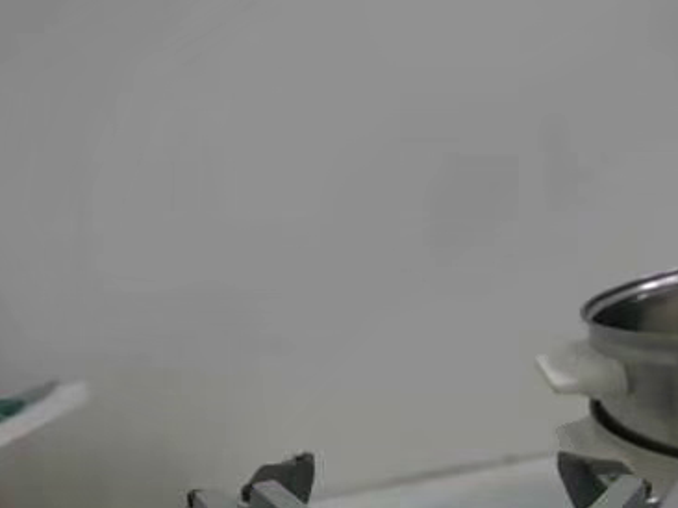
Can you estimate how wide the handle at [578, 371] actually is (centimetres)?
5.6 centimetres.

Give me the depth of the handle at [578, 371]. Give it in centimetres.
39.0 centimetres.

